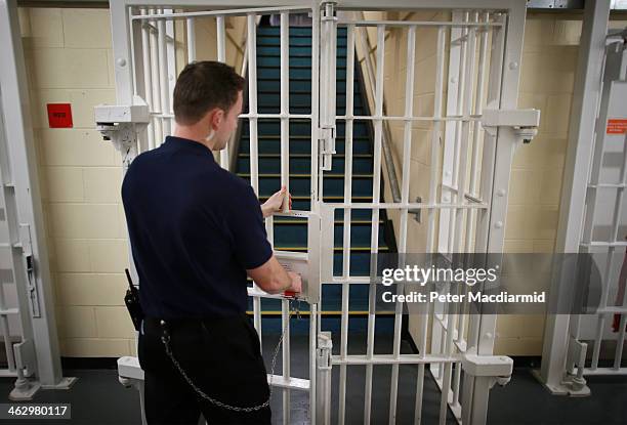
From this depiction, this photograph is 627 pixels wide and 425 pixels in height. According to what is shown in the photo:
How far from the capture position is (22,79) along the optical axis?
7.43ft

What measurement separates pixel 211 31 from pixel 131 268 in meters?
2.23

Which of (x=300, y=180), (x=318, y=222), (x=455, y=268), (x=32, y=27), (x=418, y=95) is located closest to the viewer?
(x=318, y=222)

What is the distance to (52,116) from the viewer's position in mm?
2439

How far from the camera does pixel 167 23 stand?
1.91 m

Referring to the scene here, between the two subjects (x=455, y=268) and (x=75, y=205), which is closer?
(x=455, y=268)

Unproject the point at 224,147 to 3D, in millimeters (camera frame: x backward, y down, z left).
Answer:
(-1512, -238, 326)

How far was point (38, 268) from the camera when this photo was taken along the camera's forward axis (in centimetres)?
240

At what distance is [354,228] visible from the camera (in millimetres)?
3238

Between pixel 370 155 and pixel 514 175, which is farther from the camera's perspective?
pixel 370 155

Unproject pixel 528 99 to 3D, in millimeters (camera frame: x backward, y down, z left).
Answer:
(-2455, -674, -1284)

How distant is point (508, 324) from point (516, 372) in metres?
0.33

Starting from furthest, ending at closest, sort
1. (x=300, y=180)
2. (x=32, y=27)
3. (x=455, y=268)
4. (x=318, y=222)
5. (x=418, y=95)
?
(x=300, y=180) → (x=418, y=95) → (x=32, y=27) → (x=455, y=268) → (x=318, y=222)

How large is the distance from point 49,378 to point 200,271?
6.60ft

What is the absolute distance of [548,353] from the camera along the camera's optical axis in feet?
8.36

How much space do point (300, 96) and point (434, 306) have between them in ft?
8.89

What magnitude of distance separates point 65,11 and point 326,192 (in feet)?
7.12

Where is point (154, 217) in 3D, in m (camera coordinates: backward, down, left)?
(-1.19, 0.01, 0.46)

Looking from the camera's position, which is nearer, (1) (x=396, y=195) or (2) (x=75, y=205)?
(2) (x=75, y=205)

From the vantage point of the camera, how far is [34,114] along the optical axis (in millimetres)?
2424

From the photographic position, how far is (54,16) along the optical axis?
7.69 feet

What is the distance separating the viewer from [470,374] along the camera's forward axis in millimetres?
1772

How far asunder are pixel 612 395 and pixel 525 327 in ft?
1.97
